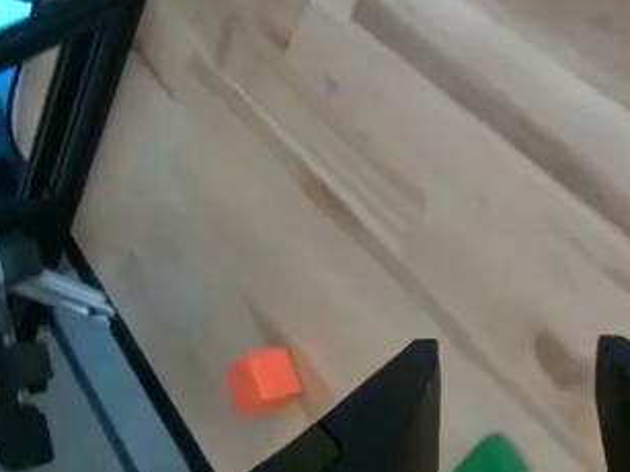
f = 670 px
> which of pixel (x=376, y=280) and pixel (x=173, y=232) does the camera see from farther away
pixel (x=173, y=232)
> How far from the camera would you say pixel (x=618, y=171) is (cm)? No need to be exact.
27
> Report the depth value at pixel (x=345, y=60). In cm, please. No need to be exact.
40
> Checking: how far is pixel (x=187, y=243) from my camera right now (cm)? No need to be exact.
52
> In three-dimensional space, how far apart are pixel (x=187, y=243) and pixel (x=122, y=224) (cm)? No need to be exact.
10
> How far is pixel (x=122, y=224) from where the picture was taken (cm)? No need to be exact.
60
